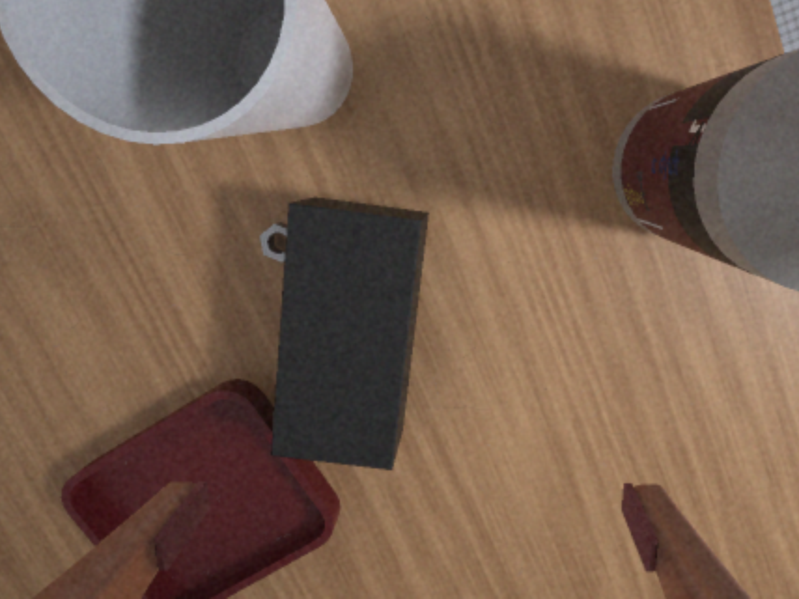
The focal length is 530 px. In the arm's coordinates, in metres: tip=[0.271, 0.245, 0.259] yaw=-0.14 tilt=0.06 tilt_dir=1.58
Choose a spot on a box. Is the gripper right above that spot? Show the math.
Box: at (346, 331)
Where the gripper would land: (452, 290)
Offset right in the picture ~ -0.044 m
Offset up in the picture ~ -0.009 m
Picture right, in the arm's axes = (cos(yaw), sin(yaw)) = (cos(-0.14), sin(-0.14)) = (0.990, -0.140)
Picture up, in the arm's axes = (-sin(yaw), cos(yaw)) = (0.140, 0.990)
Move = offset right * picture right + offset up * picture up = -0.044 * (0.990, -0.140) + (-0.009) * (0.140, 0.990) = (-0.045, -0.003) m
New position = tip + move = (0.271, 0.245) + (-0.045, -0.003) = (0.226, 0.242) m
Distance to move = sqrt((-0.045)**2 + (-0.003)**2) = 0.045 m
Lined up (within 0.02 m)? 0.045 >= 0.02, so no
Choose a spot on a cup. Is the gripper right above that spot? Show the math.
Cup: at (168, 28)
Where the gripper would land: (452, 290)
Offset right in the picture ~ -0.101 m
Offset up in the picture ~ 0.110 m
Picture right, in the arm's axes = (cos(yaw), sin(yaw)) = (cos(-0.14), sin(-0.14)) = (0.990, -0.140)
Picture up, in the arm's axes = (-sin(yaw), cos(yaw)) = (0.140, 0.990)
Move = offset right * picture right + offset up * picture up = -0.101 * (0.990, -0.140) + 0.110 * (0.140, 0.990) = (-0.085, 0.123) m
New position = tip + move = (0.271, 0.245) + (-0.085, 0.123) = (0.186, 0.368) m
Distance to move = sqrt((-0.085)**2 + 0.123**2) = 0.150 m
Lined up (within 0.02 m)? 0.150 >= 0.02, so no
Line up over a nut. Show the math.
Nut: at (269, 241)
Where the gripper would land: (452, 290)
Offset right in the picture ~ -0.087 m
Offset up in the picture ~ 0.025 m
Picture right, in the arm's axes = (cos(yaw), sin(yaw)) = (cos(-0.14), sin(-0.14)) = (0.990, -0.140)
Picture up, in the arm's axes = (-sin(yaw), cos(yaw)) = (0.140, 0.990)
Move = offset right * picture right + offset up * picture up = -0.087 * (0.990, -0.140) + 0.025 * (0.140, 0.990) = (-0.083, 0.037) m
New position = tip + move = (0.271, 0.245) + (-0.083, 0.037) = (0.188, 0.282) m
Distance to move = sqrt((-0.083)**2 + 0.037**2) = 0.091 m
Already lined up (within 0.02 m)? 0.091 >= 0.02, so no
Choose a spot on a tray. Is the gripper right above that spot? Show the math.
Tray: at (239, 486)
Where the gripper would land: (452, 290)
Offset right in the picture ~ -0.112 m
Offset up in the picture ~ -0.107 m
Picture right, in the arm's axes = (cos(yaw), sin(yaw)) = (cos(-0.14), sin(-0.14)) = (0.990, -0.140)
Picture up, in the arm's axes = (-sin(yaw), cos(yaw)) = (0.140, 0.990)
Move = offset right * picture right + offset up * picture up = -0.112 * (0.990, -0.140) + (-0.107) * (0.140, 0.990) = (-0.126, -0.090) m
New position = tip + move = (0.271, 0.245) + (-0.126, -0.090) = (0.145, 0.155) m
Distance to move = sqrt((-0.126)**2 + (-0.090)**2) = 0.155 m
Lined up (within 0.02 m)? 0.155 >= 0.02, so no
